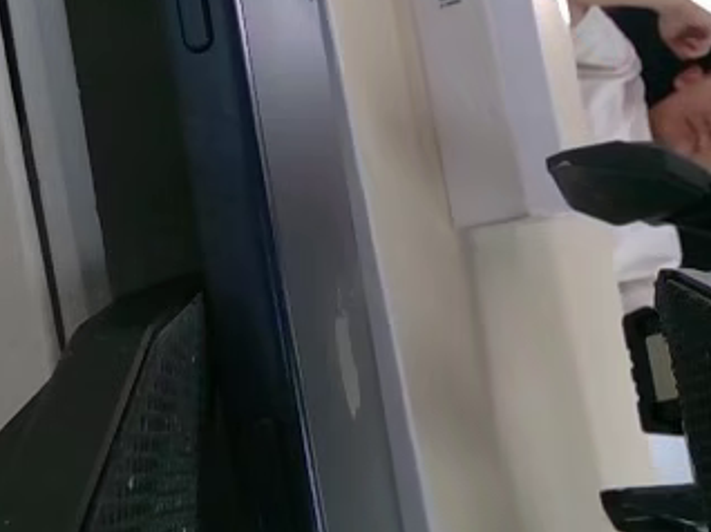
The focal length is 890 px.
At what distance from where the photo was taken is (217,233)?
0.318ft

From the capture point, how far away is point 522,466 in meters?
0.365

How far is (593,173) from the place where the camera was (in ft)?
0.763

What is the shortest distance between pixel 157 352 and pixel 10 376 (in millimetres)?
20

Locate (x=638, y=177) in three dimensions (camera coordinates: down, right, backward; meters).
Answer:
(-0.024, 0.075, -0.233)

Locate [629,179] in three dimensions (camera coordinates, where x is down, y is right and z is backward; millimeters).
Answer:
(-23, 73, -234)

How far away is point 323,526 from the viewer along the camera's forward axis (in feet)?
0.319

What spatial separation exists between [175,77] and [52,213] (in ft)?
0.065

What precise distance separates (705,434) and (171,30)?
7.2 cm

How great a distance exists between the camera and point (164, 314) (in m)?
0.088

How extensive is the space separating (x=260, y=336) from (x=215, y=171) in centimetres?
1.9

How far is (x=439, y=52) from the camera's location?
32.7 cm

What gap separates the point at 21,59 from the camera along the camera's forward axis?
9.2 cm

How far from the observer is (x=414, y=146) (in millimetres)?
312

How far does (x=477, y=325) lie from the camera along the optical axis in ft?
1.128

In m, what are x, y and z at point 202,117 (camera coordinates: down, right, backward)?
(-0.016, -0.017, -0.096)

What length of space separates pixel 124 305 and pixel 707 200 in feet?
0.658
